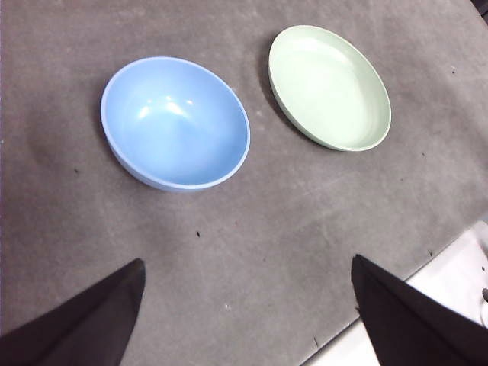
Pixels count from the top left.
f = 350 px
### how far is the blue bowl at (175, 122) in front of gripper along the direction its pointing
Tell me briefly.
Something like 10.1in.

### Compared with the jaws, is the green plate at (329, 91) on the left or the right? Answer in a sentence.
I'm going with right.

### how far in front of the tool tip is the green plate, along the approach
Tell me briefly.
16.3in from the fingertips.

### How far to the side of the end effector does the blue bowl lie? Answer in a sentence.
My estimate is 3.1in left.

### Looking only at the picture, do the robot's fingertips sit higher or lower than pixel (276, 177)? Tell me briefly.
The robot's fingertips are lower in the picture.

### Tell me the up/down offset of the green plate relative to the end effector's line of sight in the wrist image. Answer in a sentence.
The green plate is 0.8in up.

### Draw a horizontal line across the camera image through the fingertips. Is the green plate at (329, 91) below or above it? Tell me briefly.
The green plate at (329, 91) appears above the fingertips in the camera image.

